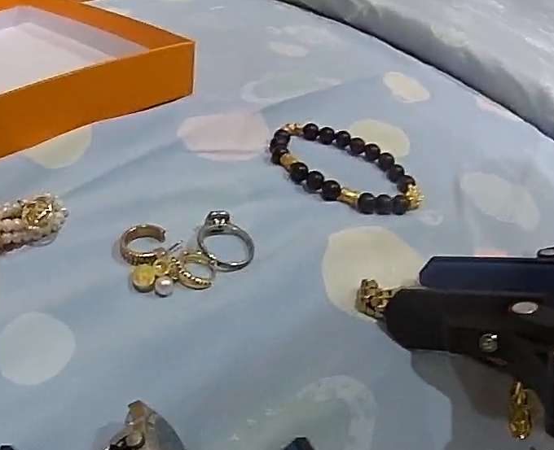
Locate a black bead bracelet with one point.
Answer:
(345, 170)

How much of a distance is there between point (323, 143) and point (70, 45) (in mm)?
184

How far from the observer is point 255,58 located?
1.052ft

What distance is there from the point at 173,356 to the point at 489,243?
0.146 meters

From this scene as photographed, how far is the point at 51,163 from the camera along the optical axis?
0.633 ft

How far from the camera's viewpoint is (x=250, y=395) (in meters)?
0.132

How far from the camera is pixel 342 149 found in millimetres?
243

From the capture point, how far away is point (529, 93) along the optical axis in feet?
1.085

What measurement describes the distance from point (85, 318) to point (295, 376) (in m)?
0.065

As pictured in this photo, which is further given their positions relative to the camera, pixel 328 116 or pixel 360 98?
pixel 360 98

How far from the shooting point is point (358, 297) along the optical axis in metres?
0.168

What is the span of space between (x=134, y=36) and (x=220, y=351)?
0.213 m

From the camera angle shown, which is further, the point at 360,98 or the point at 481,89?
the point at 481,89

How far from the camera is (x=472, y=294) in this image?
0.139 m

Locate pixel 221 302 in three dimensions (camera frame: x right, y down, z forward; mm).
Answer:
(-17, 24, 156)

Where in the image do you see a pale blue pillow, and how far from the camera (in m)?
(476, 36), 0.380 m

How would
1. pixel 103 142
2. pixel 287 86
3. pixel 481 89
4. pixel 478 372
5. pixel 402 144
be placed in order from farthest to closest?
pixel 481 89 > pixel 287 86 > pixel 402 144 > pixel 103 142 > pixel 478 372

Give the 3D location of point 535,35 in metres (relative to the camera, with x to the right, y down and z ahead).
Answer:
(0.292, -0.214, 0.471)

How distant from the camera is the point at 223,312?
0.500ft
